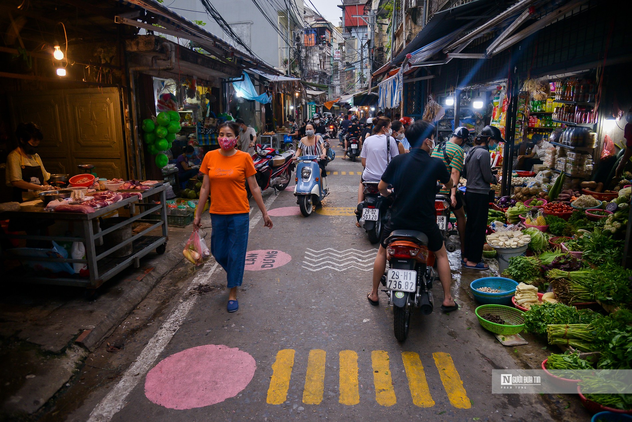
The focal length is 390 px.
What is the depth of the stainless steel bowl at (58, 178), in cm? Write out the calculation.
Edges: (50, 178), (68, 178)
Real size ≈ 28.0 cm
Size in pixels = 68 - 50 = 18 px
Depth = focal length * real size / size in pixels = 390 * 28.0 / 18 = 606.7 cm
